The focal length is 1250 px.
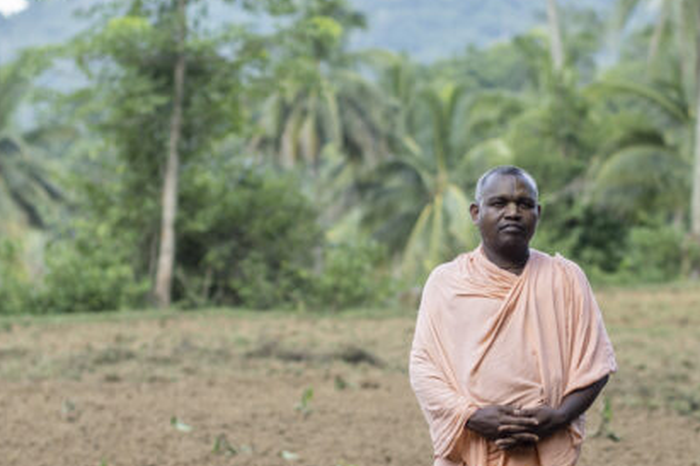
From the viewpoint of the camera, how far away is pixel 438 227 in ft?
93.9

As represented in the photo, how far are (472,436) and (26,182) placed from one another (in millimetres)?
37233

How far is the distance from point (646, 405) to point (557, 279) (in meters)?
6.30

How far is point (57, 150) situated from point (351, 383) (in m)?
53.5

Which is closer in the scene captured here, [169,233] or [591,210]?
[169,233]

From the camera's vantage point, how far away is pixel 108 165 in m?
18.4

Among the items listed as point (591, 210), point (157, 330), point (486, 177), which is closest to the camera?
point (486, 177)

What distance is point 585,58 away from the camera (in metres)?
51.8

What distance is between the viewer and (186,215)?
17947 millimetres

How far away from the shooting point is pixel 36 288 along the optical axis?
16866mm

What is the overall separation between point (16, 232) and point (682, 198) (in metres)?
22.4

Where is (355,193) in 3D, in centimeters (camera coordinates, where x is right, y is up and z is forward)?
(14, 97, 3049)

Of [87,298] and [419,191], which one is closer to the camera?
[87,298]

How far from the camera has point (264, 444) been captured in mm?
8108

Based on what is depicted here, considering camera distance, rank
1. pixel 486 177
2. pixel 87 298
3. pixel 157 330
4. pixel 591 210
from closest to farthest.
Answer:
pixel 486 177
pixel 157 330
pixel 87 298
pixel 591 210

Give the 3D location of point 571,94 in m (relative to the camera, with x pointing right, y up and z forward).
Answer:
(4.65, 2.92, 26.04)

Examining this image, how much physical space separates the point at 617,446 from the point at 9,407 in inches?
170

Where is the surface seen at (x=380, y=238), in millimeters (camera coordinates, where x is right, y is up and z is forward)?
(746, -146, 29939)

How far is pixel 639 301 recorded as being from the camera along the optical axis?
59.5 feet

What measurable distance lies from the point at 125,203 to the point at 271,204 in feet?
6.80

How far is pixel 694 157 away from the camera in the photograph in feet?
80.3

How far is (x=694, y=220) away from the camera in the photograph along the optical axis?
75.6 feet

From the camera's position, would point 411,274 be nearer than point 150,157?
No
